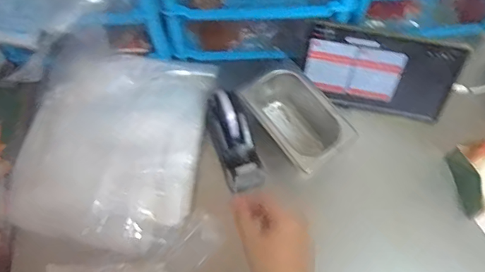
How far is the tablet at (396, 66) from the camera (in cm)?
77.1
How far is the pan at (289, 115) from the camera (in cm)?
77.1
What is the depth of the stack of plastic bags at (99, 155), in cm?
75.9
